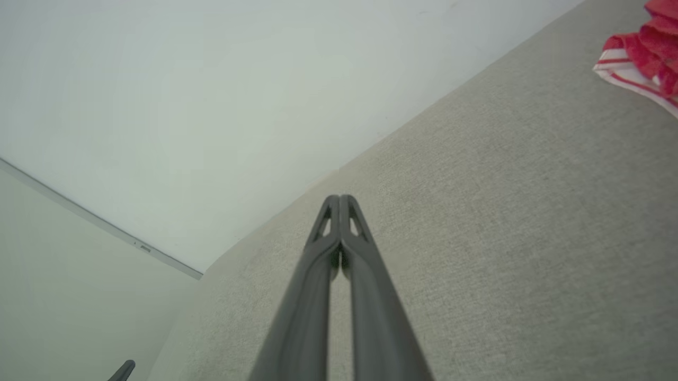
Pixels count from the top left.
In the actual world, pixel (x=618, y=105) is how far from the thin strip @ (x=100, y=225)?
143.2cm
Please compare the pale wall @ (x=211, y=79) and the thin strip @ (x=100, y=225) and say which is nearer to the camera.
the pale wall
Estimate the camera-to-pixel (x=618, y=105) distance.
19.4cm
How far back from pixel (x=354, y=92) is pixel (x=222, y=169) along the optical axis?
16.5cm
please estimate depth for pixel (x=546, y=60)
29.3cm
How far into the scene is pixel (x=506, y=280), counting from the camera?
17.5cm
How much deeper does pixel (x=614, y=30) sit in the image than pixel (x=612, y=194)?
8.4cm
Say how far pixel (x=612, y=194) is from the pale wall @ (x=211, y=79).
70.1cm
